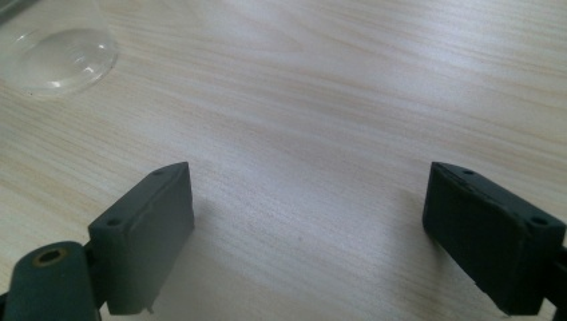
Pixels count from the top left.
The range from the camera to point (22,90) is 14.1 centimeters.
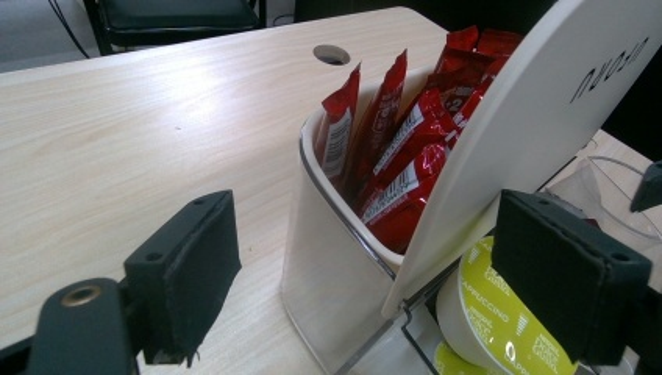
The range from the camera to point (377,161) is 15.4 centimeters.
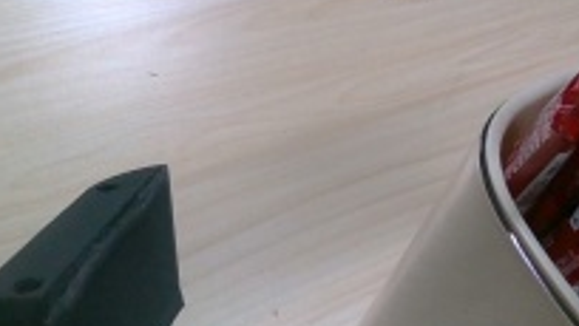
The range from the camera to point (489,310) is 13.3 centimeters.
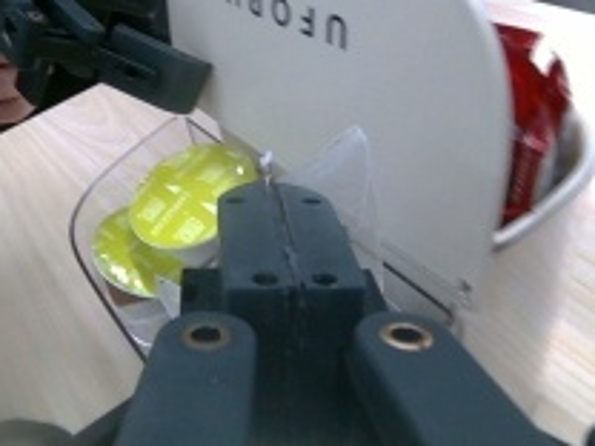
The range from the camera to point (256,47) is 20.5 centimeters.
